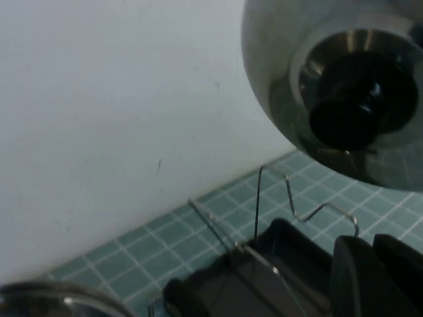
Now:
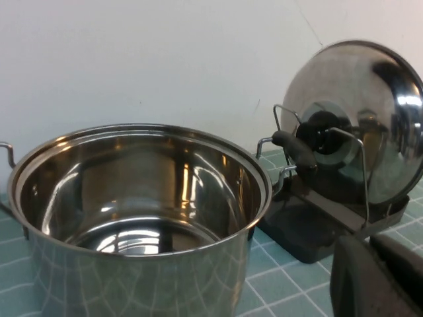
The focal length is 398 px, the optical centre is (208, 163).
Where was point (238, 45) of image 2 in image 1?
[114, 115]
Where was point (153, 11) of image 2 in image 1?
out of view
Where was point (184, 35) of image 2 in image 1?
[35, 126]
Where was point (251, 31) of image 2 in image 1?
[127, 95]
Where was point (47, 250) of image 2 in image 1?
out of view
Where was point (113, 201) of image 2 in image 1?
out of view
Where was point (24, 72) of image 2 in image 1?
out of view
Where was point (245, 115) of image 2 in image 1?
[144, 182]
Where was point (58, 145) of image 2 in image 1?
out of view
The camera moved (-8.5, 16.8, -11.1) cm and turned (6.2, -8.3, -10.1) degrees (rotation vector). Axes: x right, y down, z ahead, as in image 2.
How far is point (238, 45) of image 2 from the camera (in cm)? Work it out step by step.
In image 1: (114, 115)
Lens distortion: small
Corrected for the turn = (114, 115) rotated by (-6.2, 8.3, 10.1) degrees = (179, 148)
Parallax in y = 148 - 45 = 103 px
Pixels from centre = 148 - 163 = -15 px
Depth = (focal length * move down - pixels from centre * move ahead) / parallax = (398 * 16.8 - (-15) * (-11.1)) / 103 = (6686.4 - 166.5) / 103 = 6519.9 / 103 = 63.3 cm
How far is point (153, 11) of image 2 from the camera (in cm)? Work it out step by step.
In image 1: out of view, so can't triangulate
Depth ≈ 54.7 cm
